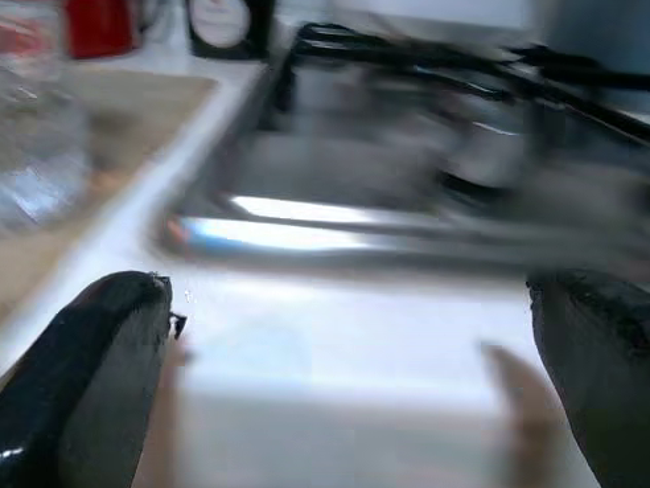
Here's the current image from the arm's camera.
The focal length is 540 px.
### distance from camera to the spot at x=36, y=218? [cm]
16.6 cm

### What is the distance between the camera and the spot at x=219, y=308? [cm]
13.0 cm

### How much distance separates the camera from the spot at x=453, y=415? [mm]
113 mm

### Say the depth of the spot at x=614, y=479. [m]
0.080 m

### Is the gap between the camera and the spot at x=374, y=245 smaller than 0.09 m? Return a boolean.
false

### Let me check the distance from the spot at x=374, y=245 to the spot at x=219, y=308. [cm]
4.7 cm

